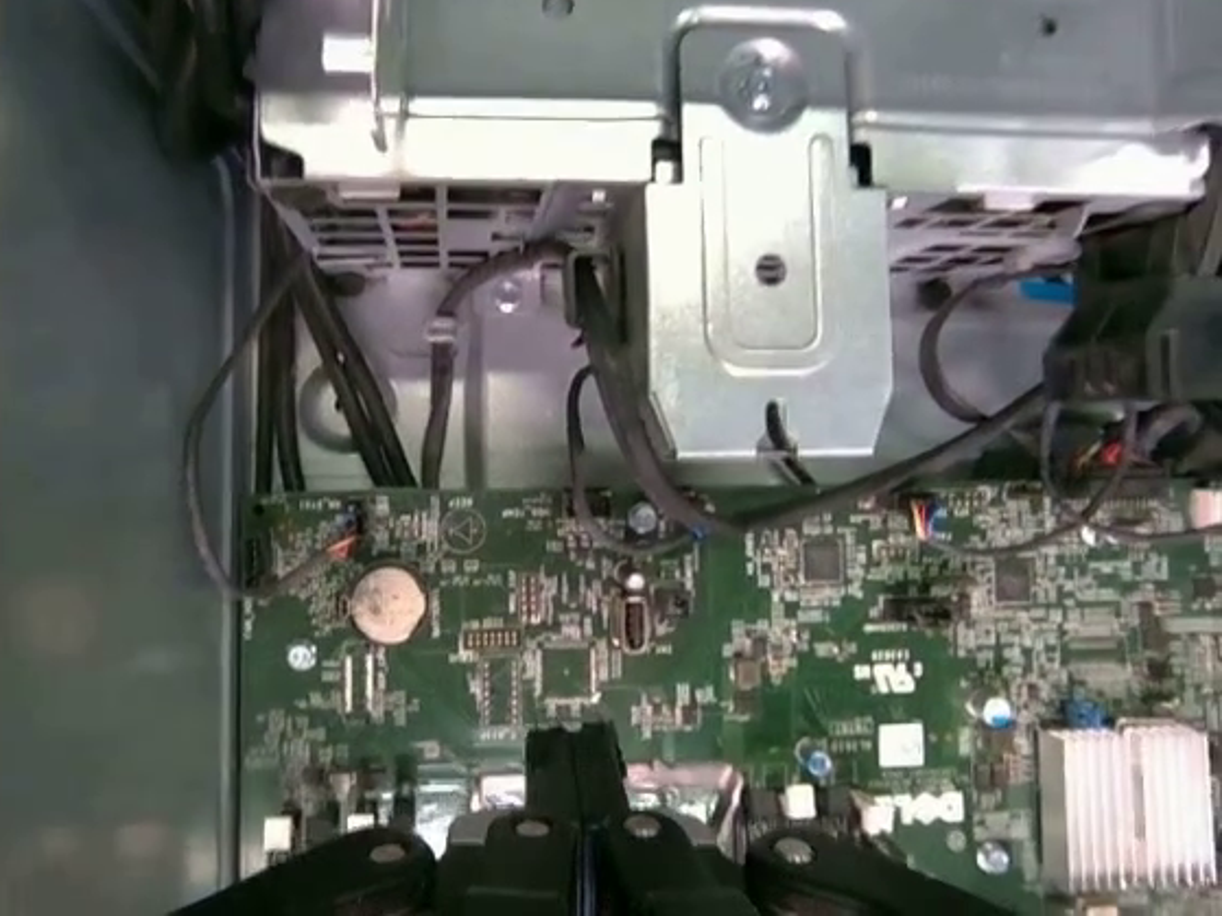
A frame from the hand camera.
> the metal retention bracket, width
Roughly 4.9 centimeters
> Figure out the length of the metal retention bracket.
Roughly 8.4 centimeters
> Measure the metal retention bracket located at (764, 287) to the motherboard located at (836, 674), straight line.
Roughly 13.8 centimeters
